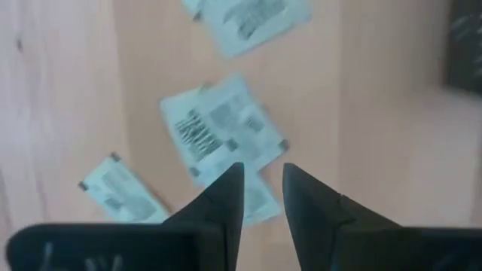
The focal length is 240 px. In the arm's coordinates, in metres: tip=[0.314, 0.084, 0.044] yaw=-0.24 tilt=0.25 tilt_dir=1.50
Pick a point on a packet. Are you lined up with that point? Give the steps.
Packet: pixel (224, 133)
Where the gripper would land: (259, 154)
Gap right in the picture: about -0.024 m
Gap up in the picture: about 0.014 m
Picture right, in the arm's axes = (cos(yaw), sin(yaw)) = (cos(-0.24), sin(-0.24)) = (0.971, -0.238)
Picture up, in the arm's axes = (-sin(yaw), cos(yaw)) = (0.238, 0.971)
Move = gap right * picture right + gap up * picture up = -0.024 * (0.971, -0.238) + 0.014 * (0.238, 0.971) = (-0.020, 0.019) m
New position = tip + move = (0.314, 0.084) + (-0.020, 0.019) = (0.294, 0.103) m
Length of the move = sqrt((-0.020)^2 + 0.019^2) = 0.028 m
Lined up (within 0.02 m)? 0.028 >= 0.02, so no
